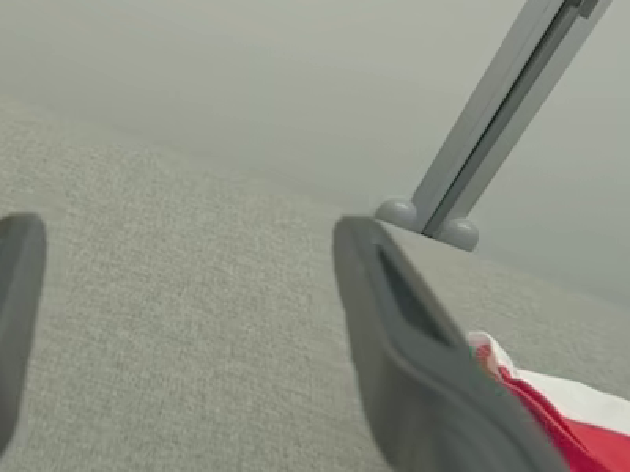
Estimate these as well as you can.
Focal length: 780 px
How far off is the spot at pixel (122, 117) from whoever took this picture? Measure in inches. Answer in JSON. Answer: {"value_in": 29.8}
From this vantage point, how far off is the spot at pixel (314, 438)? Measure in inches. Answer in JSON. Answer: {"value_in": 12.1}
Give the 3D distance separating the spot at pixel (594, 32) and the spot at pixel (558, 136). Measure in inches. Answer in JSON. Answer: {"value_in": 4.2}
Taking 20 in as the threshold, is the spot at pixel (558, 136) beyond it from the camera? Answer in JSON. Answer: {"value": true}
